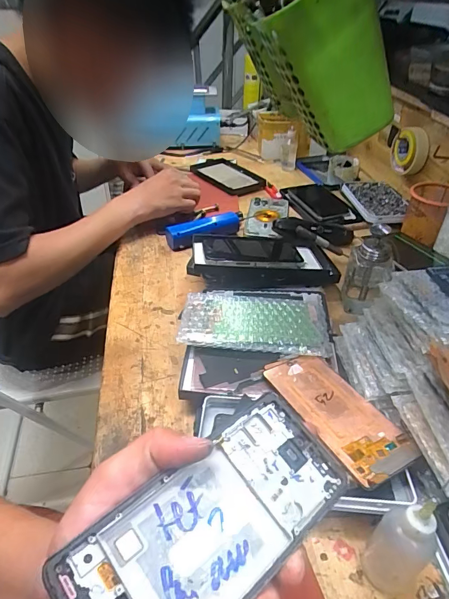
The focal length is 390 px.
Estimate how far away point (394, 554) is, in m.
0.259
